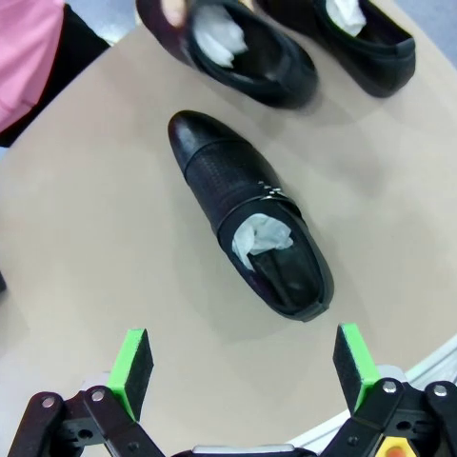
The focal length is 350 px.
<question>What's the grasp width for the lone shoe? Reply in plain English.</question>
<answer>It's about 0.074 m across.</answer>
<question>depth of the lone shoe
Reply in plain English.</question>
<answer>It's roughly 0.322 m from the lens.</answer>
